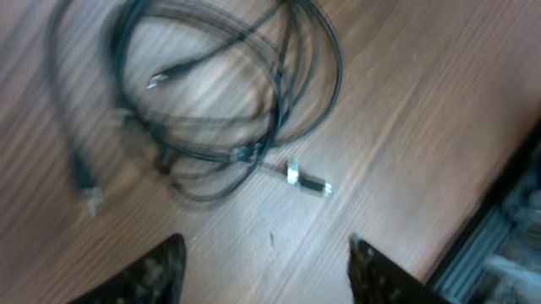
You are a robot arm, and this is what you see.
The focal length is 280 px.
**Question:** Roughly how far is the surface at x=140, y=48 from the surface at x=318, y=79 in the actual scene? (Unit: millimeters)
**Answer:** 149 millimeters

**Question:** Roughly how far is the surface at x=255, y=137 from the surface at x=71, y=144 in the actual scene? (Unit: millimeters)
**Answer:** 137 millimeters

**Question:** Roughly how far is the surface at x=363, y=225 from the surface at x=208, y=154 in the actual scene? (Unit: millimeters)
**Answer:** 191 millimeters

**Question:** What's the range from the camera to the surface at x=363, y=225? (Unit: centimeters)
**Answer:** 30.6 centimeters

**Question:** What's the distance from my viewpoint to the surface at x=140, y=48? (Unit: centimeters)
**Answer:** 19.8 centimeters

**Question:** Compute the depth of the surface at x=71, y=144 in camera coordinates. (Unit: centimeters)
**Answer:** 19.3 centimeters

